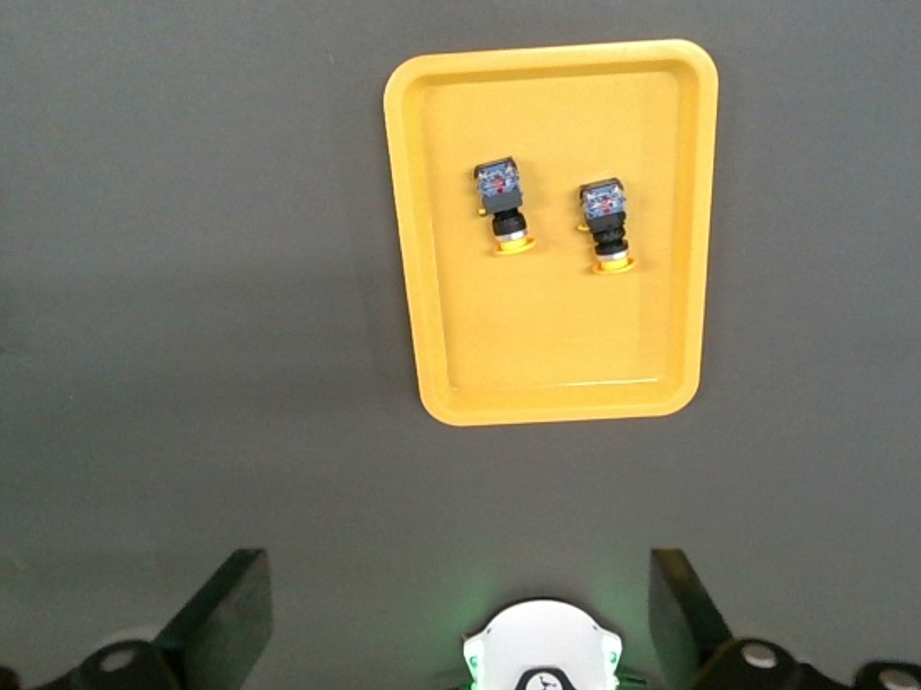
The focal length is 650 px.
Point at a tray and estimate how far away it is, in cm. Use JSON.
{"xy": [553, 340], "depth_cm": 62.7}
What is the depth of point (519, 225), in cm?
55.5
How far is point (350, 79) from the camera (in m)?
0.537
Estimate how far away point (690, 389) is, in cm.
62.2
